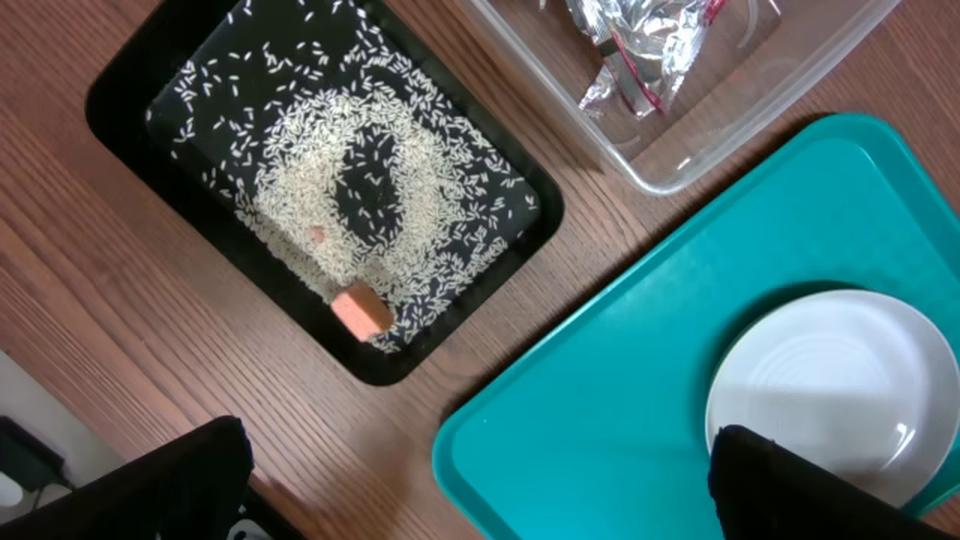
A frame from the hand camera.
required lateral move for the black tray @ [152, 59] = Left
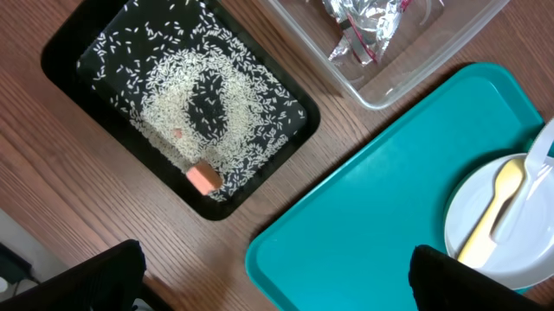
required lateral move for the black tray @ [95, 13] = Left
